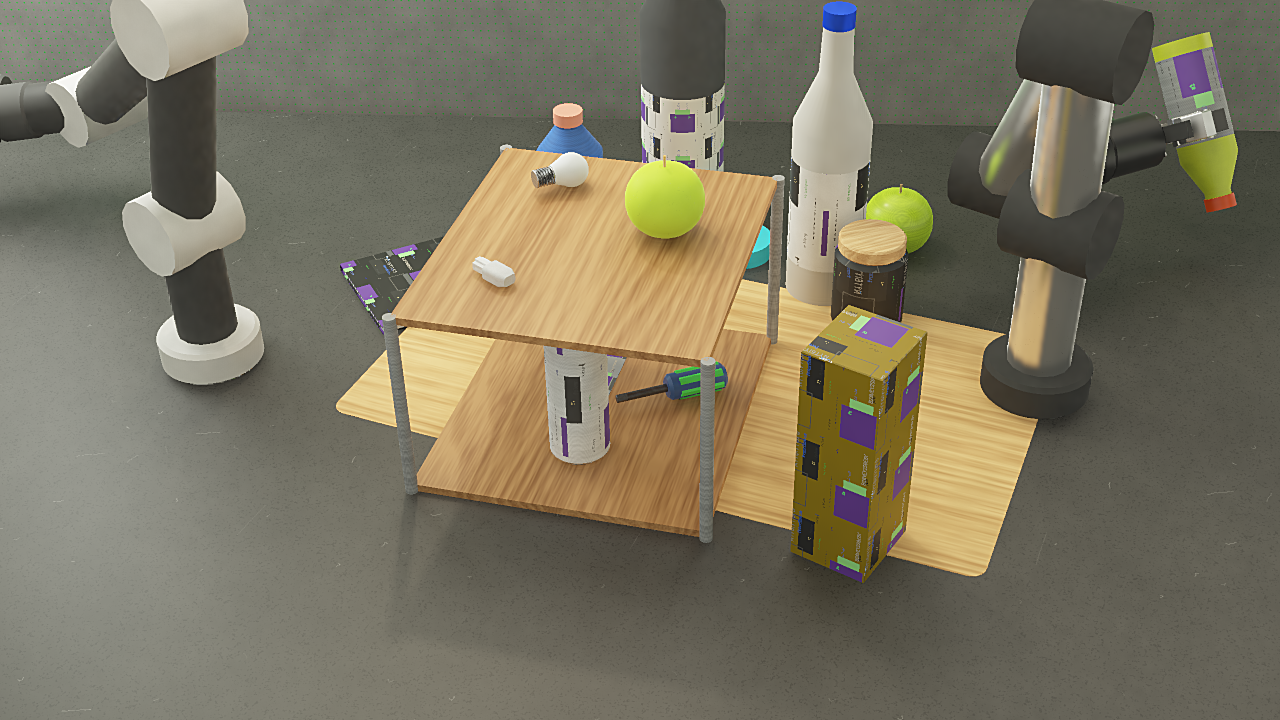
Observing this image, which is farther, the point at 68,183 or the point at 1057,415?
the point at 68,183

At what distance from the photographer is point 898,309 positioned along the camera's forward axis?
59.53 inches

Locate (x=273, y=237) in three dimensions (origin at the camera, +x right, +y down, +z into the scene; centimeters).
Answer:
(-39.7, -13.3, 169.6)

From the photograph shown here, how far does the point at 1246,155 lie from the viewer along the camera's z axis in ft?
5.93

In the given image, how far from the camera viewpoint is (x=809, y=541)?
125.9 cm

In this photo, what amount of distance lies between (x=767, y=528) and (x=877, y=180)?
0.61 meters

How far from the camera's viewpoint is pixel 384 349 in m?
1.52

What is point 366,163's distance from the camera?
1828mm

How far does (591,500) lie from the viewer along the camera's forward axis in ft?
4.34

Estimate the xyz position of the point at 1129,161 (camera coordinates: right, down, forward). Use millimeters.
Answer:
(485, -197, 1550)

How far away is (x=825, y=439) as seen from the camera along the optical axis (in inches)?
46.91

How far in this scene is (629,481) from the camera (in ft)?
4.41

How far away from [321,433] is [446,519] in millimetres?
173

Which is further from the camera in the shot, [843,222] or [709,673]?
[843,222]

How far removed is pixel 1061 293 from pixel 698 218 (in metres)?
0.32

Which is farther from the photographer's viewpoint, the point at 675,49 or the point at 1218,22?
the point at 1218,22

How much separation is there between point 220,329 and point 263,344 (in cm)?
5.6

